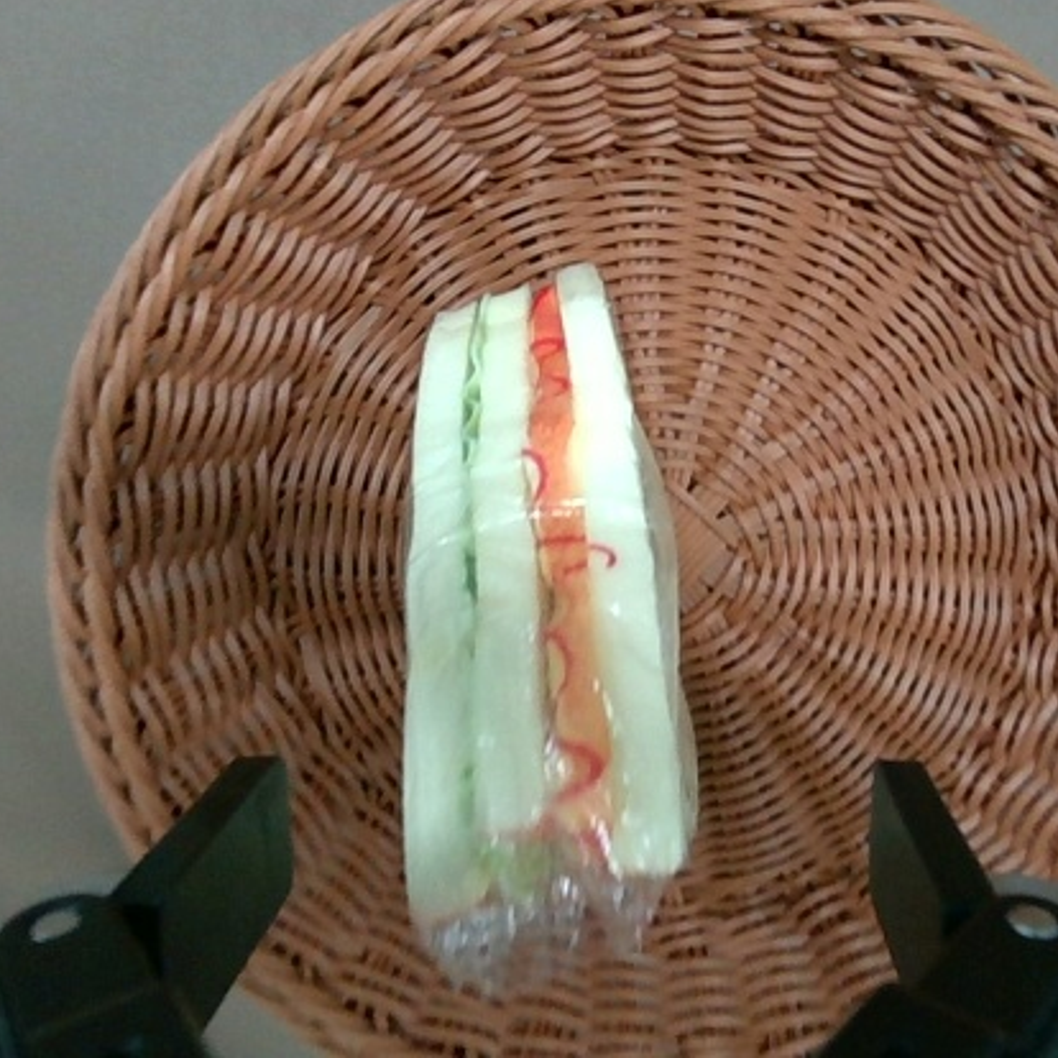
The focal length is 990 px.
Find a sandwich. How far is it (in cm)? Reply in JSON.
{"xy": [540, 624], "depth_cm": 18.6}
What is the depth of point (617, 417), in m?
0.214
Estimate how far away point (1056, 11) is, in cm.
28.8
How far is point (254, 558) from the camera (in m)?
0.271
